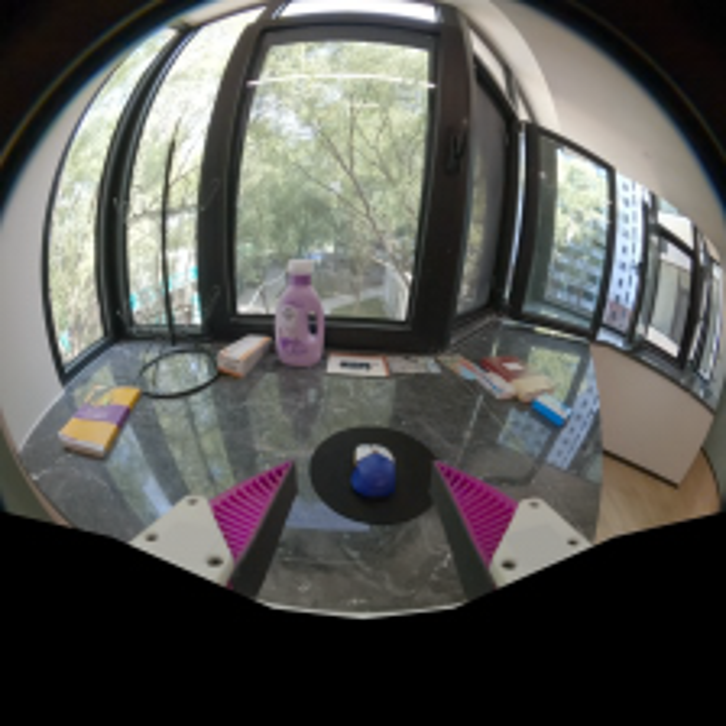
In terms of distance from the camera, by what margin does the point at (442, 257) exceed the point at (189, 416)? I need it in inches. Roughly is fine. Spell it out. Nine inches.
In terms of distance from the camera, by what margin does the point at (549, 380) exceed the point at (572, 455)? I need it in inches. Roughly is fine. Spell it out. Ten inches.
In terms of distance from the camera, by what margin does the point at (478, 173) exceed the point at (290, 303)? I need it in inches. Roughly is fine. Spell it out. Seven inches.
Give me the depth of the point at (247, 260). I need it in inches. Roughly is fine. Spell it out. Thirty inches.
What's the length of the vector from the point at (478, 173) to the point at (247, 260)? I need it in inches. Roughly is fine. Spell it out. Thirty-five inches.
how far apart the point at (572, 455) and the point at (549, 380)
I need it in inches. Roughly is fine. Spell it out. Twelve inches.
